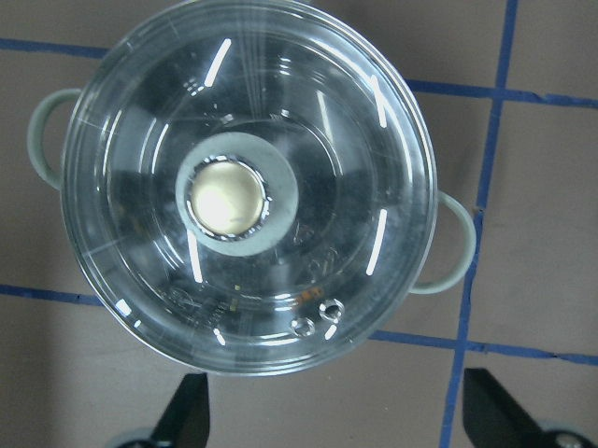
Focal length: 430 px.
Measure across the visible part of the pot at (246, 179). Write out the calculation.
Real size ≈ 24.2 cm
Opposite edges: (80, 263), (417, 105)
Size in the image = √((417 − 80)² + (263 − 105)²) = 372 px
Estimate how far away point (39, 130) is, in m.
0.295
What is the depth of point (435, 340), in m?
0.421
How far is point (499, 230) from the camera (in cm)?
40.6
